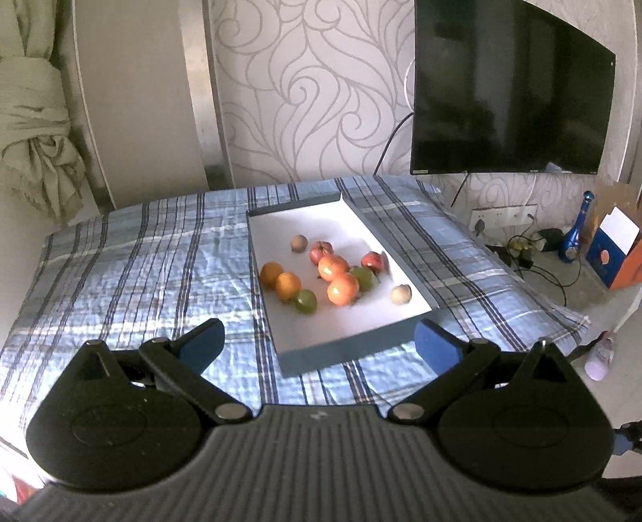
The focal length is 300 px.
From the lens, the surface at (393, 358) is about 29.1 centimeters away.
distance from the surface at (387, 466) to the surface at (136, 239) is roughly 60.6 centimeters
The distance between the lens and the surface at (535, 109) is 63.9 centimeters.
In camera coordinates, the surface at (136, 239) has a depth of 51.5 centimeters.
